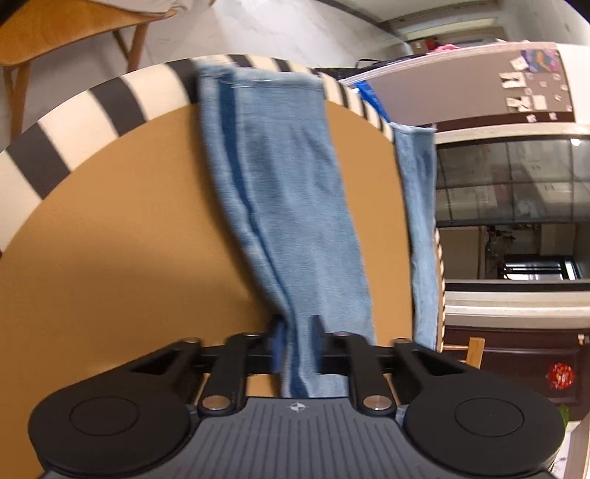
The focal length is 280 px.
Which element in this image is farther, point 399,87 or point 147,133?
point 399,87

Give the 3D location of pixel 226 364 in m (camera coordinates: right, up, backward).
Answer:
(-0.023, -0.033, -0.079)

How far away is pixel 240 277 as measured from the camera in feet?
0.500

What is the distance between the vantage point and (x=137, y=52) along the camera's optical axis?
521 mm

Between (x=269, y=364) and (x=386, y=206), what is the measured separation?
0.929ft

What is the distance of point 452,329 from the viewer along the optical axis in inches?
86.86

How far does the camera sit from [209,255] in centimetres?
13.8

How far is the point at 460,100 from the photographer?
4.233ft

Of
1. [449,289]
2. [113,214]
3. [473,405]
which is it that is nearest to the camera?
[473,405]

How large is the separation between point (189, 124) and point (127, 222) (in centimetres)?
6.2

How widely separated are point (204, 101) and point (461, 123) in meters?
1.857

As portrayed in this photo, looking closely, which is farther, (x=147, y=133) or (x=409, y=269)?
(x=409, y=269)

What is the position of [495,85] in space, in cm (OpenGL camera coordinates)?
(120.1, 105.5, -109.3)

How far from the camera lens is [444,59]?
116.8 centimetres

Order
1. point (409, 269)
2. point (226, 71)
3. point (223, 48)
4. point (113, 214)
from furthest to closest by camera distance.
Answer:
point (223, 48), point (409, 269), point (226, 71), point (113, 214)

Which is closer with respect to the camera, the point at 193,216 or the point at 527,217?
the point at 193,216

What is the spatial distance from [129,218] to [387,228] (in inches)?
11.48

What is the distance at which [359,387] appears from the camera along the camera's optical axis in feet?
0.218

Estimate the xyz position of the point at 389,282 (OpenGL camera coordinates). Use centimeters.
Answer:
(11.4, -3.1, -33.4)

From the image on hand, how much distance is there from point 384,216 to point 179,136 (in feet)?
0.850

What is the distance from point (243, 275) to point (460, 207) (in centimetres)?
233.3

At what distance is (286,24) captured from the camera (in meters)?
1.334

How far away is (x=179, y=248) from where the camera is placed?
125 mm
